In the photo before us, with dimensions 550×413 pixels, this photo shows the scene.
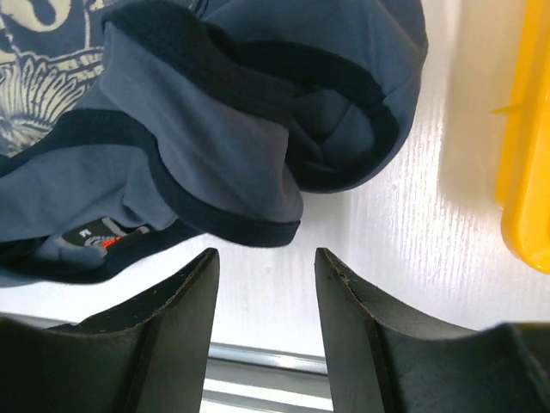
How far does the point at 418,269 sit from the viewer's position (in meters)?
0.198

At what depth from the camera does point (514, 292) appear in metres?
0.188

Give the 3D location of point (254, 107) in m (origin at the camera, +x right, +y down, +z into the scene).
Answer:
(-0.007, -0.036, 0.118)

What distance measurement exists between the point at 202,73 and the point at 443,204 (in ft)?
0.488

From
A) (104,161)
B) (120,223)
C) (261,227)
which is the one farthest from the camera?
(120,223)

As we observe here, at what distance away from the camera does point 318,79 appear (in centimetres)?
16.3

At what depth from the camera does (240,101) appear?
0.113m

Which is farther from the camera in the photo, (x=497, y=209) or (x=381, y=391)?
(x=497, y=209)

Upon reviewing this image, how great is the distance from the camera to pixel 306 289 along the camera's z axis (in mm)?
216

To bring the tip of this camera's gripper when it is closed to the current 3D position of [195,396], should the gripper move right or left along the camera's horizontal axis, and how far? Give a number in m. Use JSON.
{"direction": "left", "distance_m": 0.021}

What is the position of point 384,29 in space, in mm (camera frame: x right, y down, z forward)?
(46, -76, 141)

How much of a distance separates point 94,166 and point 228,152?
0.092 m

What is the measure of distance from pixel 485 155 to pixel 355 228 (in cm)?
7.9

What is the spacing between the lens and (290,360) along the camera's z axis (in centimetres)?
23.0

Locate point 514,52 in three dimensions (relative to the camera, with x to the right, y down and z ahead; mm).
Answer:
(119, -78, 166)

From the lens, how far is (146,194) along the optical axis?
173 millimetres

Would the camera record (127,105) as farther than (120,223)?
No

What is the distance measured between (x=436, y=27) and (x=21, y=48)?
203 millimetres

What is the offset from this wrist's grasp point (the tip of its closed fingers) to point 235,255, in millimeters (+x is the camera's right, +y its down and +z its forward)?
(-23, 11, 74)

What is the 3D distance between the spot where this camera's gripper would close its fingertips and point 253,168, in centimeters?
4.2

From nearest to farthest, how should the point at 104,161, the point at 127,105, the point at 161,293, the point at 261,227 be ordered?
the point at 161,293, the point at 127,105, the point at 261,227, the point at 104,161

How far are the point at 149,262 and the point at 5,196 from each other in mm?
93

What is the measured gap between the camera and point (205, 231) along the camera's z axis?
0.141m

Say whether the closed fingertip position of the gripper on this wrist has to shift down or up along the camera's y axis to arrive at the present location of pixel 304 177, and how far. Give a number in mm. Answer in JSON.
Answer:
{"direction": "up", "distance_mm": 37}

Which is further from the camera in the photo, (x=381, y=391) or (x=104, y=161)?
(x=104, y=161)

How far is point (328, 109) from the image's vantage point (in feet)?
0.562

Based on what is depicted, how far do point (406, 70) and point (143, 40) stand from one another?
108 mm
